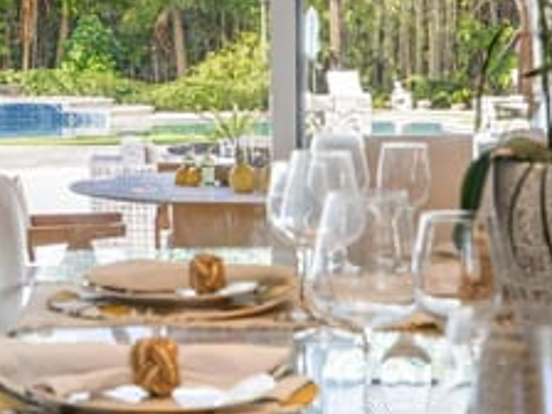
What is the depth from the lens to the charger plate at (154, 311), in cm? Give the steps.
Opposite edges: (44, 305), (292, 304)
Physical size across the line of sight ≈ 34.9 cm
Size in pixels = √((292 − 44)² + (305 − 304)²) = 248 px
Focal length ≈ 1230 px
Distance = focal length × physical size / size in pixels = 1230 × 34.9 / 248 = 173.1 cm
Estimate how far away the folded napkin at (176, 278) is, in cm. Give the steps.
Opposite edges: (84, 276), (294, 276)
Physical size across the line of sight ≈ 32.0 cm
Size in pixels = 294 − 84 = 210 px
Distance = focal length × physical size / size in pixels = 1230 × 32.0 / 210 = 187.4 cm
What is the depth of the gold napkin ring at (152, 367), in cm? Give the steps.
Opposite edges: (155, 336), (155, 397)
Physical size across the line of sight ≈ 6.2 cm
Size in pixels = 397 − 336 = 61 px
Distance = focal length × physical size / size in pixels = 1230 × 6.2 / 61 = 125.0 cm
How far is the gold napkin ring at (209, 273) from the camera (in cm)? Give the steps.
Opposite edges: (206, 252), (206, 293)
Physical size across the line of sight ≈ 5.9 cm
Size in pixels = 293 − 252 = 41 px
Distance = focal length × physical size / size in pixels = 1230 × 5.9 / 41 = 177.0 cm
